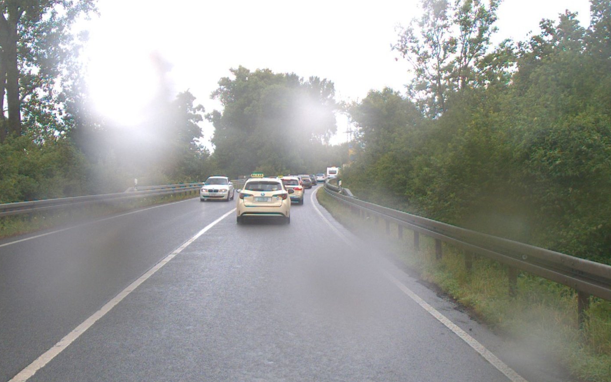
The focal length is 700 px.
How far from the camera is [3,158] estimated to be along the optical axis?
22.8 metres

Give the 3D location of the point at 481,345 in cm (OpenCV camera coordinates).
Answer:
(161, 135, 657)

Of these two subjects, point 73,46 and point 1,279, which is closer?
point 1,279

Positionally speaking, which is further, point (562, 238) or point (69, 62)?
point (69, 62)

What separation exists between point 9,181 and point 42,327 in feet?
49.0

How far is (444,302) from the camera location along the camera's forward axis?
897cm

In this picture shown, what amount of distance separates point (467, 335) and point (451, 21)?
1153 inches

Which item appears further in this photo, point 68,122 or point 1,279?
point 68,122

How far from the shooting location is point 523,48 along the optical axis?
79.1 ft

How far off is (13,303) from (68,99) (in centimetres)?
3977

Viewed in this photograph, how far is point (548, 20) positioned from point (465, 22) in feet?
46.9

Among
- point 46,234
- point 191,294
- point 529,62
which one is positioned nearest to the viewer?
point 191,294

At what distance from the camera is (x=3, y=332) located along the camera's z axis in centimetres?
688

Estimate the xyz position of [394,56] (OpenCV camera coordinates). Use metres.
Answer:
(4.84, -6.96, 38.29)

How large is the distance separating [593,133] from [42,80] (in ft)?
123

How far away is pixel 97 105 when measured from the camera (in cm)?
4669

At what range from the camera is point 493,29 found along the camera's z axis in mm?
36408

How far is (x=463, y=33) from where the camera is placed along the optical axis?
3501cm

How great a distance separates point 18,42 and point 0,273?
35.1 meters

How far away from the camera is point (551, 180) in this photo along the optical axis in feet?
34.1

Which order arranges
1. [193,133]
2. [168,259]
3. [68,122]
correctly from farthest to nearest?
[193,133]
[68,122]
[168,259]

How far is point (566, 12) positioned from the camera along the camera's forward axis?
2190cm

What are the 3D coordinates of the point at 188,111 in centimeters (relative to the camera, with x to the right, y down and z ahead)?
(-1006, -653, 6013)
